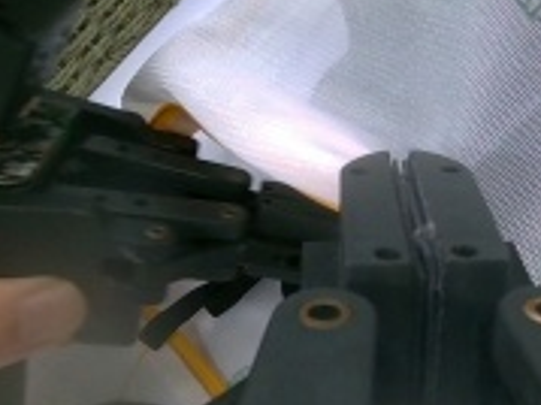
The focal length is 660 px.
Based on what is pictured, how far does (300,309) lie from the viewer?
73mm

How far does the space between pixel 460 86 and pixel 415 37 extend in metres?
0.02

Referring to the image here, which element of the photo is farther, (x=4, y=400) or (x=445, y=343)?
(x=4, y=400)

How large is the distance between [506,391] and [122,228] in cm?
11.7

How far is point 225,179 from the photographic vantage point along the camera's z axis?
201mm

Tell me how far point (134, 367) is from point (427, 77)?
0.510 feet

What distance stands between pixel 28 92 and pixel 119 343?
0.233 feet

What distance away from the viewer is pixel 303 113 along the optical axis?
0.18 m

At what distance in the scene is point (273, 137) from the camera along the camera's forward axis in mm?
181

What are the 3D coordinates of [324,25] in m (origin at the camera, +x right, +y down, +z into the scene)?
(0.017, -0.054, 0.197)

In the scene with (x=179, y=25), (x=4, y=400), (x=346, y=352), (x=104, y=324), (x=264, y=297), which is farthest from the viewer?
(x=179, y=25)

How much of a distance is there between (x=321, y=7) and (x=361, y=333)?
0.496 ft

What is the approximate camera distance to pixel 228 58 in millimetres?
201

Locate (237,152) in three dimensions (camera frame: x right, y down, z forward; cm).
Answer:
(-0.9, -1.4, 18.9)

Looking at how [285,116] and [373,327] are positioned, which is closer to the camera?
[373,327]

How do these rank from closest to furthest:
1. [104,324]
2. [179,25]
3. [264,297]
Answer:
[104,324] → [264,297] → [179,25]

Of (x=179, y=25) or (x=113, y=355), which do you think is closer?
(x=113, y=355)

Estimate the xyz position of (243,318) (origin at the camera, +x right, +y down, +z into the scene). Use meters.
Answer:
(-0.009, 0.042, 0.243)

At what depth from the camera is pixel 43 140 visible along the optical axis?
0.597 ft

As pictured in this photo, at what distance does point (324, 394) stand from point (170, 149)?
15.8 centimetres

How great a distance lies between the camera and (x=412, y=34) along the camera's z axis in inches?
7.51

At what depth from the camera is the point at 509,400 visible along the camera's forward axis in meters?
0.07

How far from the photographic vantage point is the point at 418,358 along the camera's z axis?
82 millimetres
